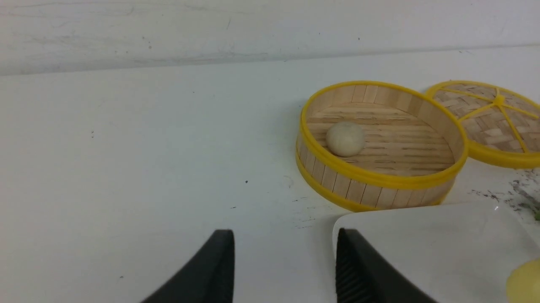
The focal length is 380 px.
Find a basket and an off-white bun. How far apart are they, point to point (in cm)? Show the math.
Basket: pixel (344, 180), depth ≈ 46.4 cm
Off-white bun: pixel (346, 142), depth ≈ 50.6 cm
Gap in the image plane ≈ 4.9 cm
Depth gap = 50.6 − 46.4 = 4.2 cm
Distance = √(gap in the image plane² + depth gap²) = √(4.9² + 4.2²) = 6.5 cm
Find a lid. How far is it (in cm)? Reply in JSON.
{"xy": [498, 115], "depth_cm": 61.0}
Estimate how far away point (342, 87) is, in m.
0.598
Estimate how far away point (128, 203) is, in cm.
47.3
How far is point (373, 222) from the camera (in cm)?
45.5
